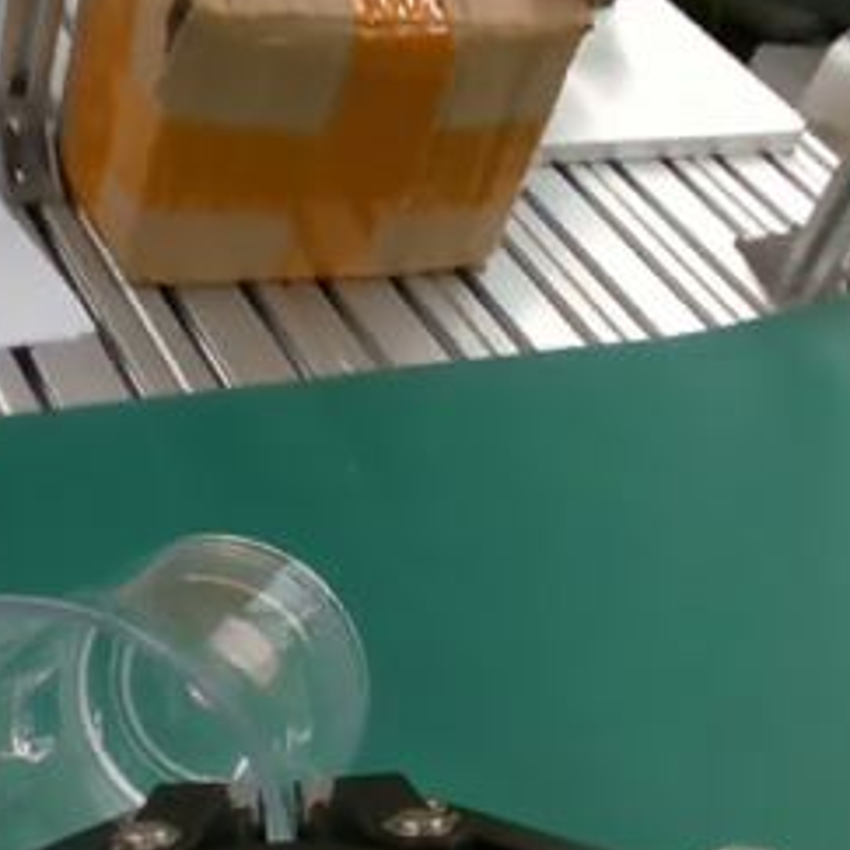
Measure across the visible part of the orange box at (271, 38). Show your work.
True span ≈ 21.8 cm
Opposite edges: (81, 18), (564, 70)
Apparent span = √((564 - 81)² + (70 - 18)²) = 486 px
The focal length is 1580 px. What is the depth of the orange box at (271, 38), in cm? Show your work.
Depth = focal length · true span / apparent span = 1580 · 21.8 / 486 = 70.9 cm
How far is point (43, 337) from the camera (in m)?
0.66
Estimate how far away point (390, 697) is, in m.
0.55
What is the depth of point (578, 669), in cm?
58.6
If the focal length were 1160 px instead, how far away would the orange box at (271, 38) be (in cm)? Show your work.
Depth = focal length · true span / apparent span = 1160 · 21.8 / 486 = 52.0 cm
